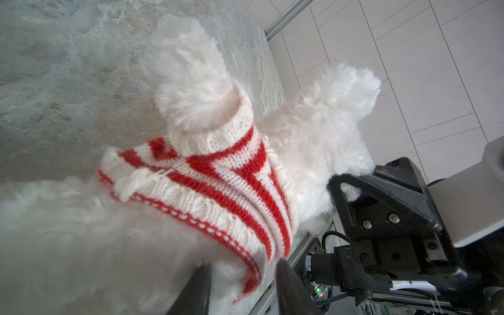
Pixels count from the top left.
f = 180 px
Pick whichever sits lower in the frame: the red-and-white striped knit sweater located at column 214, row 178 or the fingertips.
The fingertips
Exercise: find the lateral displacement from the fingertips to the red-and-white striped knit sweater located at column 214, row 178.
Left 0.013 m
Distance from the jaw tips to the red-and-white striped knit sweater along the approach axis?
Approximately 0.010 m
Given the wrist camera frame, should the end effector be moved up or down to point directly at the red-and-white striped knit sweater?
Up
